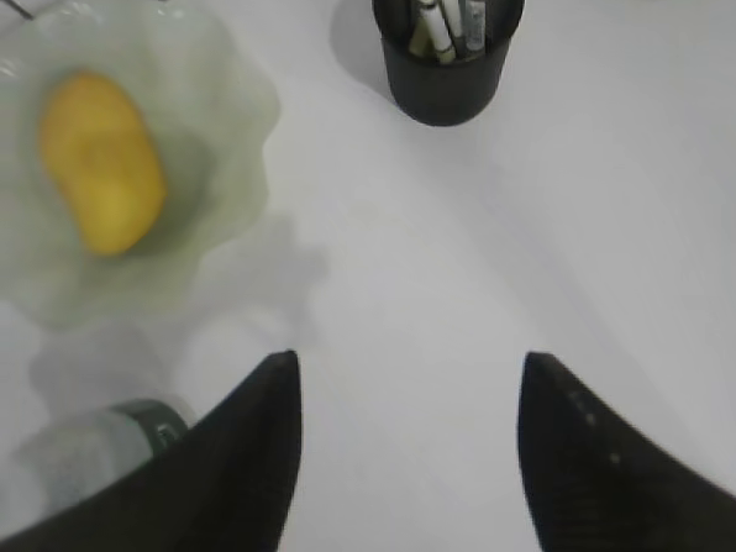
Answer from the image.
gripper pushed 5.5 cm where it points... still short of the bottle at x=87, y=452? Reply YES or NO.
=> YES
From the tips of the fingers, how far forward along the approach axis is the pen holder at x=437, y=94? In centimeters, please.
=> 26.9 cm
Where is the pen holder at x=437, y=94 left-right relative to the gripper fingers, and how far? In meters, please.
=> 0.021 m right
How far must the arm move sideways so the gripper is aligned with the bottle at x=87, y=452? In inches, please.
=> 5.8 in left
